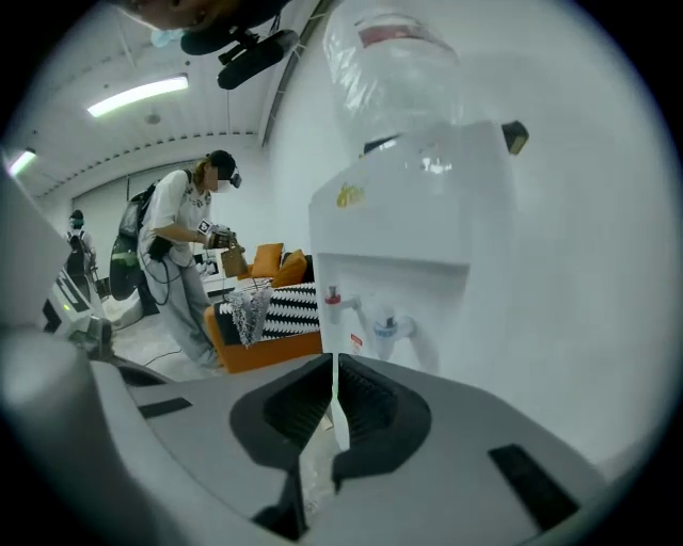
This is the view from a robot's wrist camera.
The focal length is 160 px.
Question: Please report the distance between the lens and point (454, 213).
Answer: 9.0 centimeters

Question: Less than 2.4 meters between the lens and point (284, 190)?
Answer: Yep

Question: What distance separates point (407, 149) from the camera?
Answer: 10.5 centimeters

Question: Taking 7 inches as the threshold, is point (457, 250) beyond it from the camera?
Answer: Nope

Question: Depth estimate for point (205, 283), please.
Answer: 234.9 centimeters

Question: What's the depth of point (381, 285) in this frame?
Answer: 20.8 centimeters

